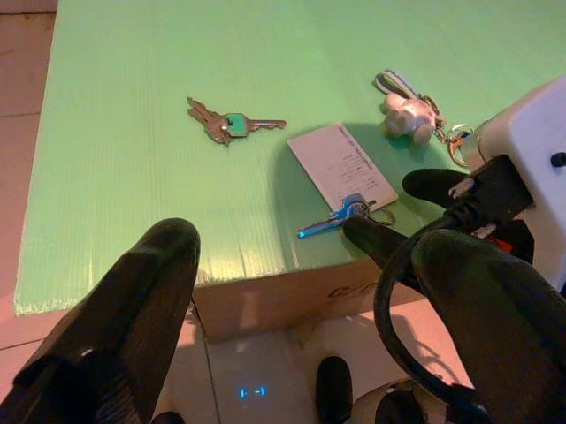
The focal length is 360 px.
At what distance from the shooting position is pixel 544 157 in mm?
117

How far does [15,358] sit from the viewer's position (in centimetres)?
64.3

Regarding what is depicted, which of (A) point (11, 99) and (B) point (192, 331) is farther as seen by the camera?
(A) point (11, 99)

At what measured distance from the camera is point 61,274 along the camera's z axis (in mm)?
200

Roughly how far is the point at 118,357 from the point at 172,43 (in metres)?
0.298

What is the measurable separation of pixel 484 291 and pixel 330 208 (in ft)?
0.552

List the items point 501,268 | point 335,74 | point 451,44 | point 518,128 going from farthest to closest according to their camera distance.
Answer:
point 451,44 > point 335,74 > point 518,128 > point 501,268

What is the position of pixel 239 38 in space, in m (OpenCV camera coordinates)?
(-0.041, -0.152, 0.311)

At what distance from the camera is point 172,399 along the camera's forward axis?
0.652 meters

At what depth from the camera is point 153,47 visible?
0.292 meters

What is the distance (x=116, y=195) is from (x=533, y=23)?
0.464 m

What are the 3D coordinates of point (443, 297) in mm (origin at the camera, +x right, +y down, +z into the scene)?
(39, 21, 89)

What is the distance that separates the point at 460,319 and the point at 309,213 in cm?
15.9

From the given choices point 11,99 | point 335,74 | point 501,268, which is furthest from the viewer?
point 11,99

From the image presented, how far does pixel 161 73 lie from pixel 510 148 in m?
0.251

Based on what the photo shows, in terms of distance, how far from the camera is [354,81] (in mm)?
304

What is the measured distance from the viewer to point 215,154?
0.249 metres

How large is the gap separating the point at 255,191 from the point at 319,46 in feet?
0.540

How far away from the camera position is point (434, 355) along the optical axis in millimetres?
745

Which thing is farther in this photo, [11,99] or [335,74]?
[11,99]

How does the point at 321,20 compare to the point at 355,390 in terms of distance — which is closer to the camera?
the point at 321,20

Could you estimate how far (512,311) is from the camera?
0.216 ft

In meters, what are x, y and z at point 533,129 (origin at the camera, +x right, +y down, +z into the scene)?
(0.081, -0.027, 0.116)
